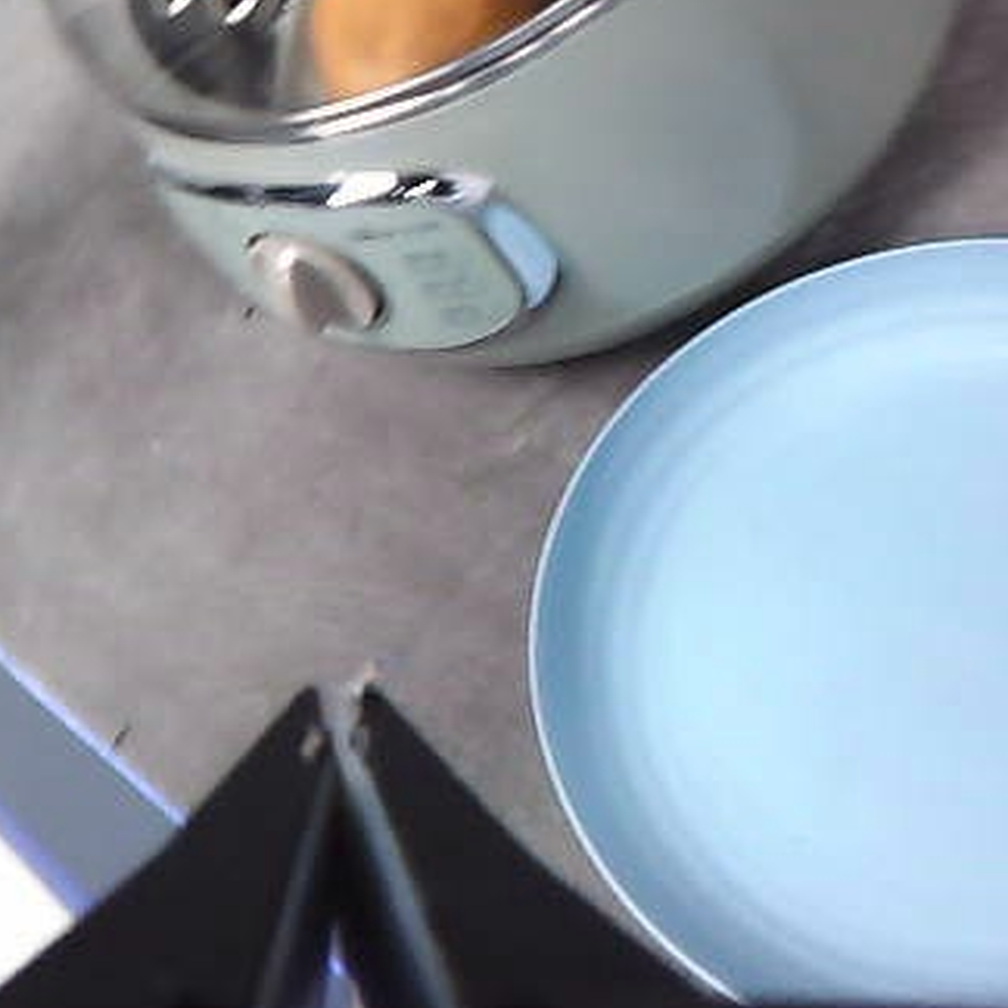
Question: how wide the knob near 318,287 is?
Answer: around 3.9 centimetres

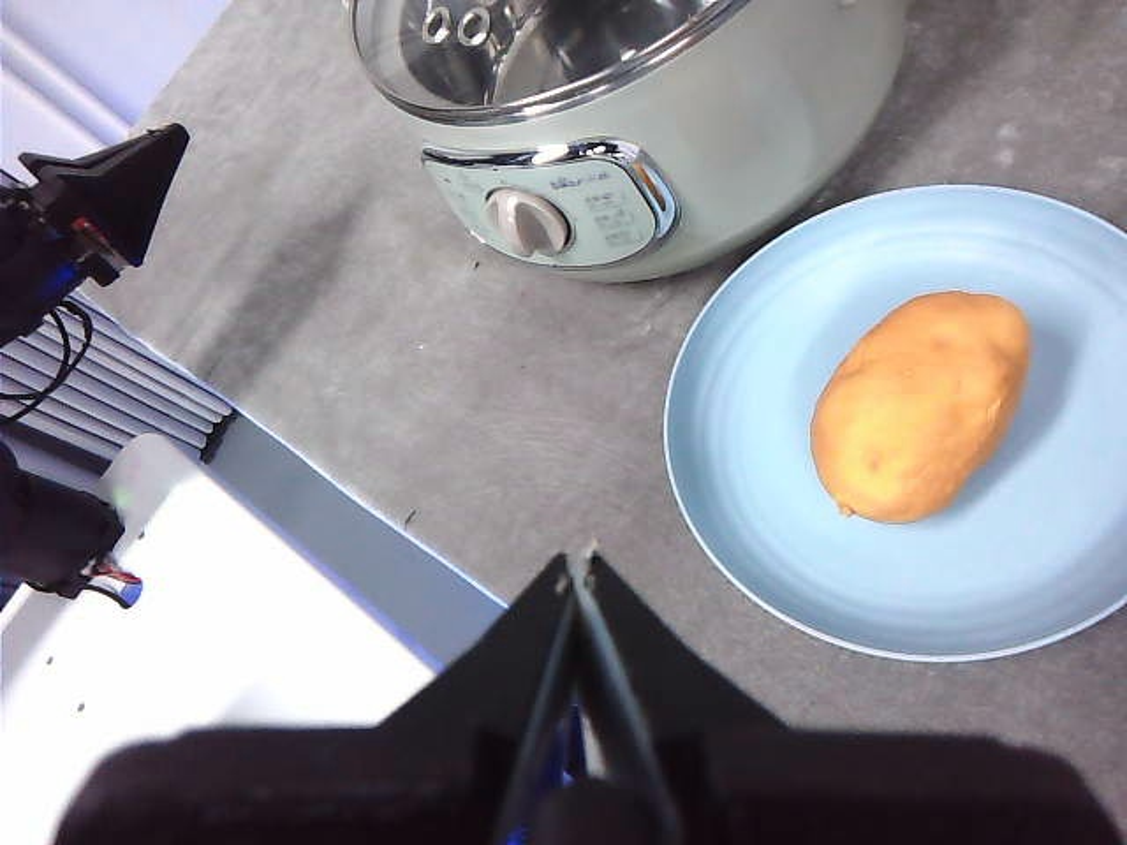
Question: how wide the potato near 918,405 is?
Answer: around 5.9 centimetres

